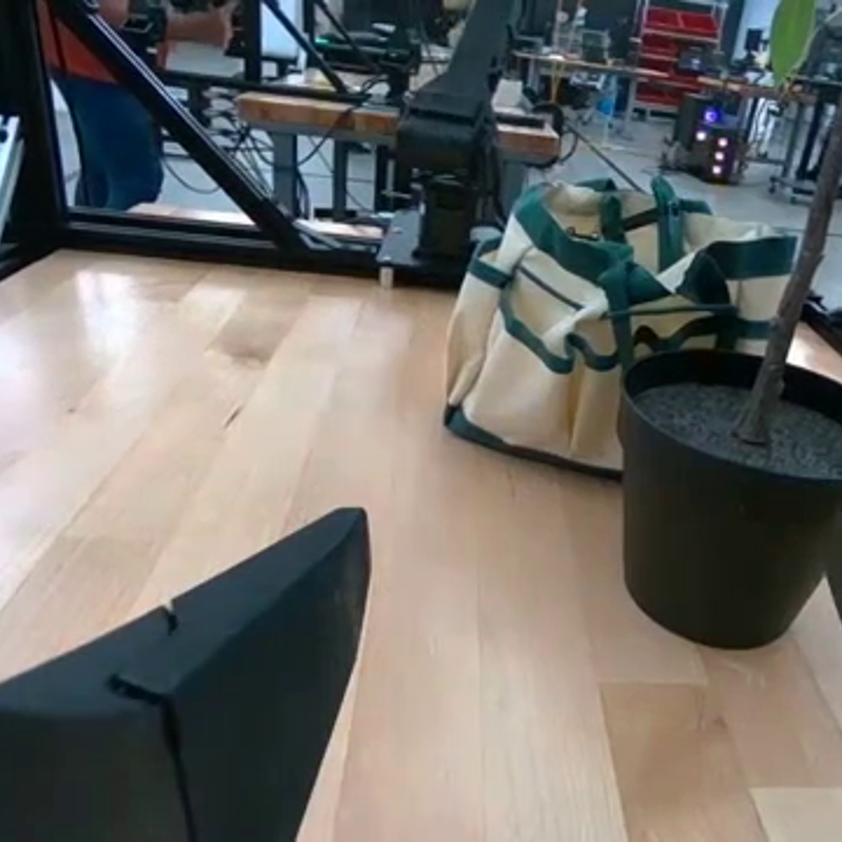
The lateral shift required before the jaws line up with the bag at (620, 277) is 27 mm to the right.
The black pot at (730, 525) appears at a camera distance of 286 mm.
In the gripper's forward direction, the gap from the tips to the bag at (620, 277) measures 256 mm.
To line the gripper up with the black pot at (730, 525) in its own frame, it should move 62 mm to the right and 83 mm down.
